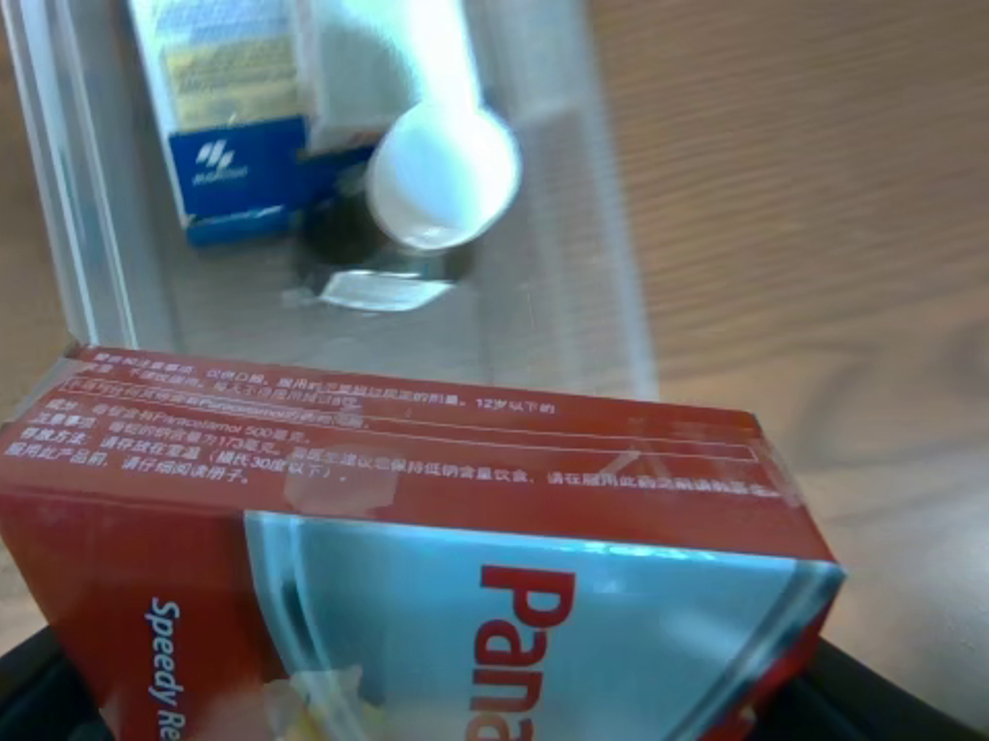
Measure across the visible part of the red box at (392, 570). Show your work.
True size ≈ 7.1 cm
Opposite edges: (1, 531), (824, 614)
Size in the image = √((824 - 1)² + (614 - 531)²) = 827 px
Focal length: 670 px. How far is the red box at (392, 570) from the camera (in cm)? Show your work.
Depth = focal length × true size / size in the image = 670 × 7.1 / 827 = 5.8 cm
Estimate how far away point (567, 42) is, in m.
0.273
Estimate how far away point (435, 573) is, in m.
0.056
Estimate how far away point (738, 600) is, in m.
0.057
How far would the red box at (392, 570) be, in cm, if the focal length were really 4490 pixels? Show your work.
Depth = focal length × true size / size in the image = 4490 × 7.1 / 827 = 38.5 cm
